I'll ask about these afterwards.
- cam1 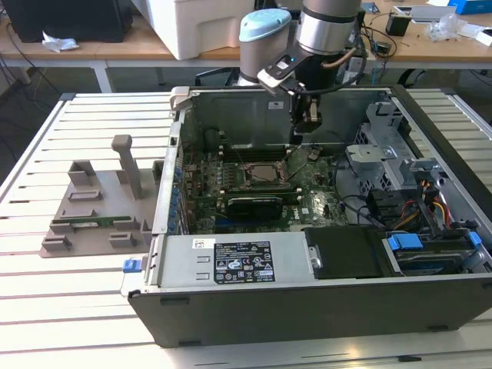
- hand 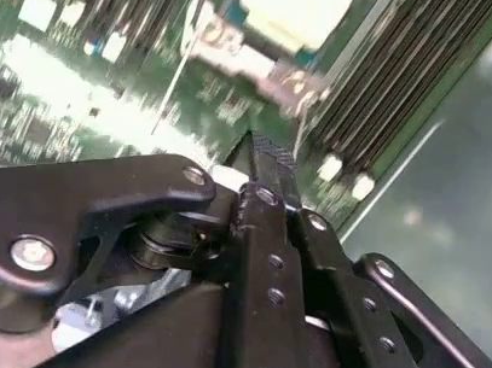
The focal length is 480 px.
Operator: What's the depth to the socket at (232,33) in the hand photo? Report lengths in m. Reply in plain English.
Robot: Measured from the camera, the socket at (232,33) in the hand photo is 0.219 metres away.
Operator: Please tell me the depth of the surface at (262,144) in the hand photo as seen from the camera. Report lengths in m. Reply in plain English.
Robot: The surface at (262,144) in the hand photo lies at roughly 0.169 metres from the camera.
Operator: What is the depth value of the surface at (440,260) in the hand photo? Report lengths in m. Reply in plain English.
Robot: The surface at (440,260) in the hand photo lies at roughly 0.196 metres from the camera.
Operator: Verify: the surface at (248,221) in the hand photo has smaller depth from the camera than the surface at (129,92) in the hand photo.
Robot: yes
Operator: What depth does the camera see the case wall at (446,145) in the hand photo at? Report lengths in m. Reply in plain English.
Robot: The image puts the case wall at (446,145) in the hand photo at a depth of 0.230 metres.
